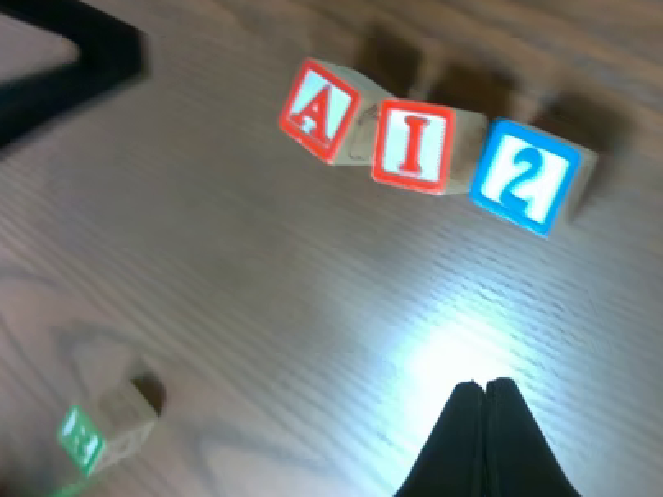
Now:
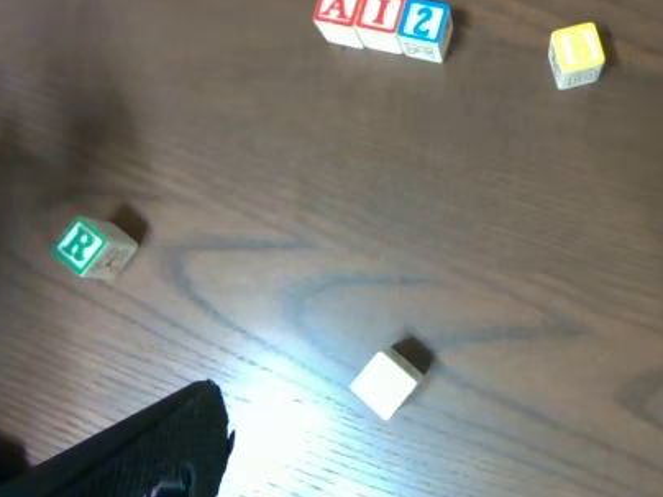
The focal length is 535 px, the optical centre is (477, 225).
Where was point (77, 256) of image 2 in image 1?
[80, 452]
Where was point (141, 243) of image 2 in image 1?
[161, 414]
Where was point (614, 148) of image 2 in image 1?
out of view
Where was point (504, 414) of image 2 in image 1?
out of view
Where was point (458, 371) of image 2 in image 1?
out of view
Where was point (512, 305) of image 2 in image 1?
out of view
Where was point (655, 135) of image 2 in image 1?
out of view
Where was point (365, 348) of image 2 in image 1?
out of view
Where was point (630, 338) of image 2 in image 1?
out of view
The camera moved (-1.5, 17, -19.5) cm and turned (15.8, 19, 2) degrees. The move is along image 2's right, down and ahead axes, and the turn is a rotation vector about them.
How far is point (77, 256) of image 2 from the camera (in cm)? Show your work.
In image 1: (80, 452)
Lens distortion: small
With the camera's turn undone = (80, 452) rotated by (-15.8, -19, -2) degrees = (-471, 873)
Parallax in y = 873 - 256 = 617 px
Pixels from centre = 873 - 225 = 648 px
Depth = (focal length * move down - pixels from centre * move ahead) / parallax = (535 * 17 - 648 * (-19.5)) / 617 = (9095 - (-12636)) / 617 = 21731 / 617 = 35.2 cm
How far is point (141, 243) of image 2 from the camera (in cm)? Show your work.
In image 1: (161, 414)
Lens distortion: small
With the camera's turn undone = (161, 414) rotated by (-15.8, -19, -2) degrees = (-250, 745)
Parallax in y = 745 - 243 = 502 px
Pixels from centre = 745 - 225 = 520 px
Depth = (focal length * move down - pixels from centre * move ahead) / parallax = (535 * 17 - 520 * (-19.5)) / 502 = (9095 - (-10140)) / 502 = 19235 / 502 = 38.3 cm
